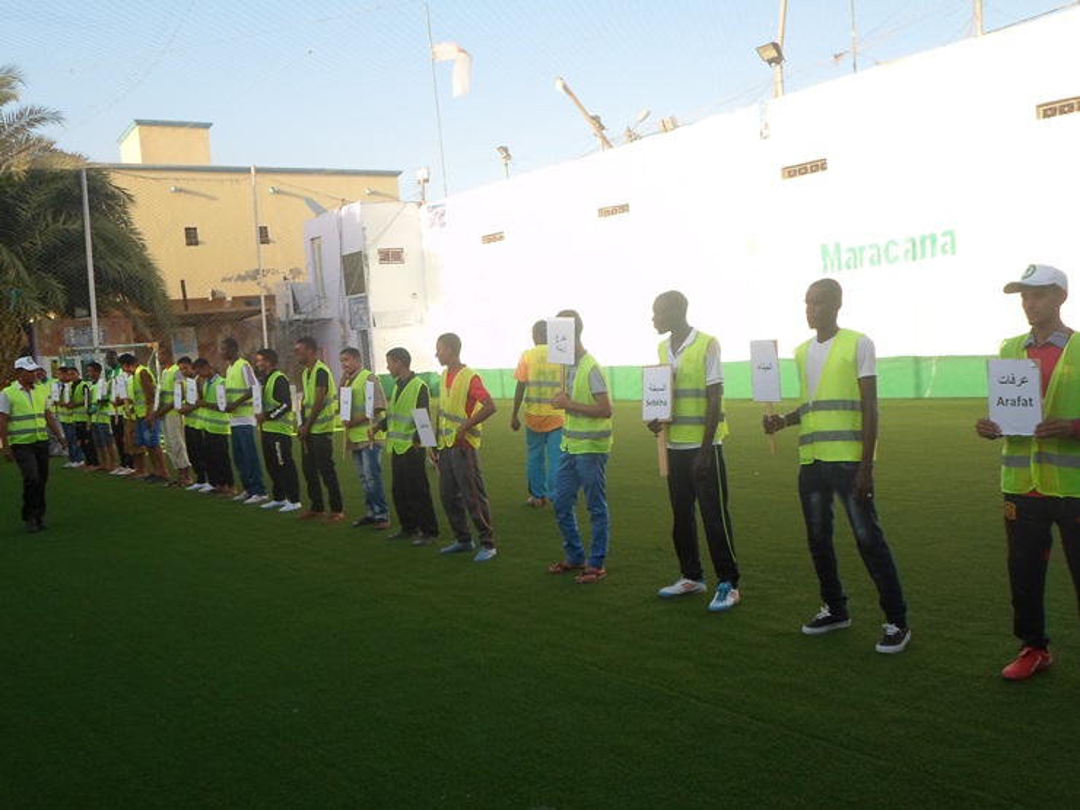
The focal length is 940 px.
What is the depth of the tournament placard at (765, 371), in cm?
450.0
